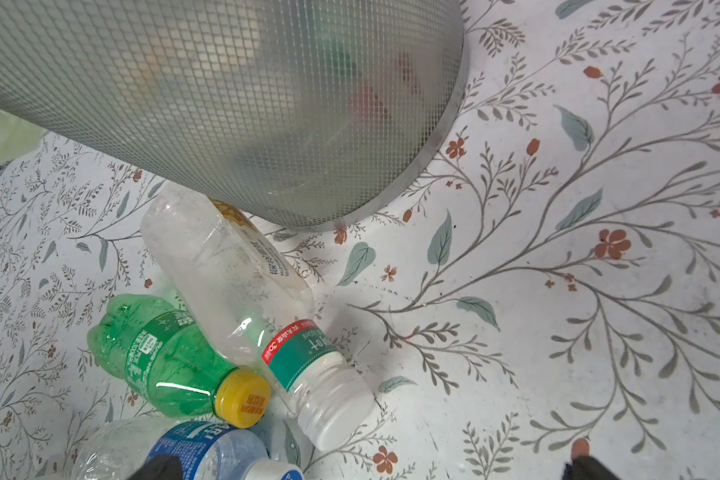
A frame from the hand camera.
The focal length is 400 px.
In the camera image, which side of the yellow cap seen at (243, 393), right or left, is the one nearer the gripper?
=> right
In an unaltered print of this photo, which half, right or left, should you tell a friend to check for the green bottle seen at (148, 344)?
=> left
Would the green bottle seen at (148, 344) survive a crop that discards the right half of the image?
=> yes
